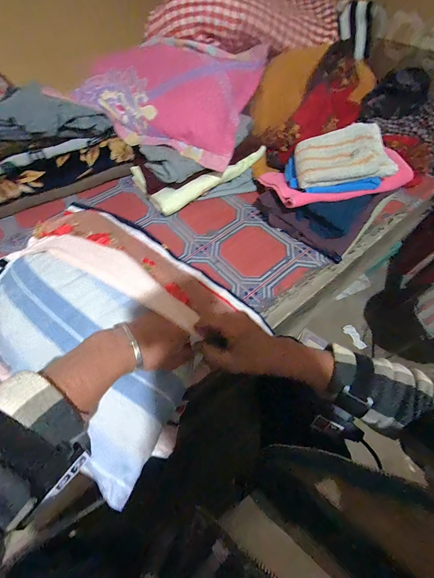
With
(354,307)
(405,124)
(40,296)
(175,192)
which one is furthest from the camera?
(354,307)

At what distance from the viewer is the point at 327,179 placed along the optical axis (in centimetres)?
53.2

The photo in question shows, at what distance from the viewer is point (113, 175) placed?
27.70 inches

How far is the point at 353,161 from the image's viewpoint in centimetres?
53.0

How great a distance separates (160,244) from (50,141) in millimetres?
396

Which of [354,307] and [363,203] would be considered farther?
[354,307]

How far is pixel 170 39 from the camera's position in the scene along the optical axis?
0.678 m

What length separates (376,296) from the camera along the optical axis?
3.842 ft

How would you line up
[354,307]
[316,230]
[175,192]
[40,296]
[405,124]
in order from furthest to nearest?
[354,307] > [405,124] > [175,192] > [316,230] > [40,296]

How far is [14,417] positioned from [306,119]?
0.856 metres

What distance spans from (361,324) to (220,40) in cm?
117.0

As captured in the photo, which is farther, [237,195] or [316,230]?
[237,195]

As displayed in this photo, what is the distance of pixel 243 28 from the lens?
0.658m

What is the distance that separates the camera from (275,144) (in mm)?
645

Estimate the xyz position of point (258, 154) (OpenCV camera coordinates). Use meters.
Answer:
(0.113, -0.365, 0.683)

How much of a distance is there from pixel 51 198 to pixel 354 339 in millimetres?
1196

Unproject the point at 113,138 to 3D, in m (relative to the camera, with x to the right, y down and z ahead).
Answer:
(-0.272, -0.395, 0.659)

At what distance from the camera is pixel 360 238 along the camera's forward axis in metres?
0.571

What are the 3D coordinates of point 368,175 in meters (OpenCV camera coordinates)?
(0.313, -0.235, 0.518)

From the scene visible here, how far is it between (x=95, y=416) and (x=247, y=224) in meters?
0.494

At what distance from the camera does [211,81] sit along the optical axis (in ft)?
1.945

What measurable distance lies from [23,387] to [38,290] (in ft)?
0.788

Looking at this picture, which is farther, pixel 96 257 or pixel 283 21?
pixel 283 21
